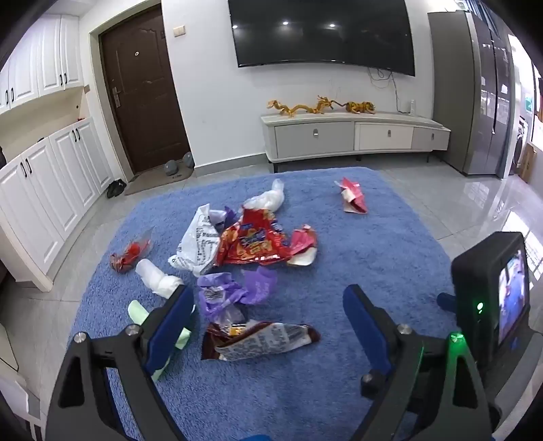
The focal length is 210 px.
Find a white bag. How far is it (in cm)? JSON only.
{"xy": [270, 199], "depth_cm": 31.9}
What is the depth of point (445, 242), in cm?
79.6
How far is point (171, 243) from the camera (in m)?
0.311
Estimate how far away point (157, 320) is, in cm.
7.4
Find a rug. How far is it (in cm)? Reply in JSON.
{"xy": [302, 394], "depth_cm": 13.6}
